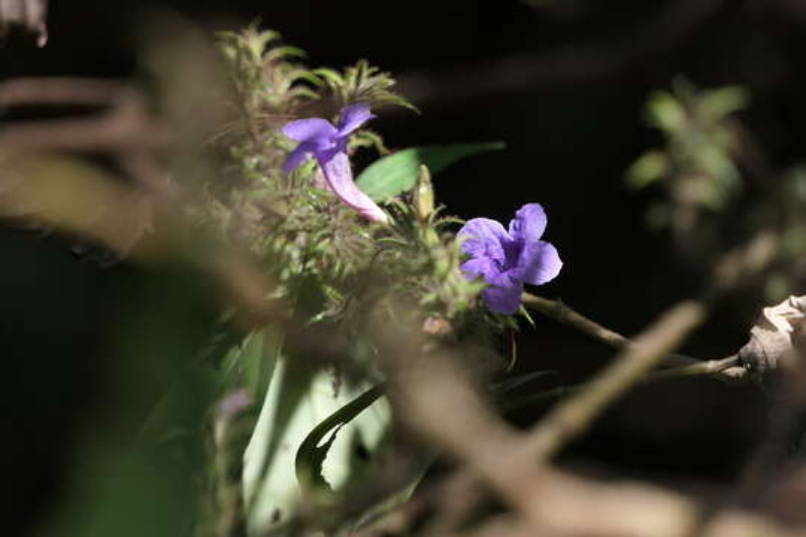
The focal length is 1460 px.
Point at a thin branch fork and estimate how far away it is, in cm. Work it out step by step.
Location: (623, 343)
Endpoints: (521, 299), (736, 379)
Span in pixels = √((736 − 521)² + (379 − 299)²) = 229 px
Actual span ≈ 6.4 cm
Distance = focal length × actual span / span in pixels = 1460 × 6.4 / 229 = 40.8 cm
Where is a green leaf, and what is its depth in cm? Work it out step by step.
Location: (409, 164)
Endpoints: (358, 187), (500, 142)
Span in pixels = √((500 − 358)² + (187 − 142)²) = 149 px
Actual span ≈ 4.9 cm
Distance = focal length × actual span / span in pixels = 1460 × 4.9 / 149 = 48.0 cm
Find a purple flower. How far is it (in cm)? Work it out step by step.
Location: (333, 154)
Endpoints: (312, 118), (370, 220)
Span in pixels = √((370 − 312)² + (220 − 118)²) = 117 px
Actual span ≈ 3.4 cm
Distance = focal length × actual span / span in pixels = 1460 × 3.4 / 117 = 42.4 cm
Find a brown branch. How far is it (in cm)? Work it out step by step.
Location: (615, 379)
Endpoints: (532, 452), (700, 305)
Span in pixels = √((700 − 532)² + (452 − 305)²) = 223 px
Actual span ≈ 5.1 cm
Distance = focal length × actual span / span in pixels = 1460 × 5.1 / 223 = 33.4 cm
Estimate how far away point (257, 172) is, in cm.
46.0
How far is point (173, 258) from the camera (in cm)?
45.9
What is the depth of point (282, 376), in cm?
47.5
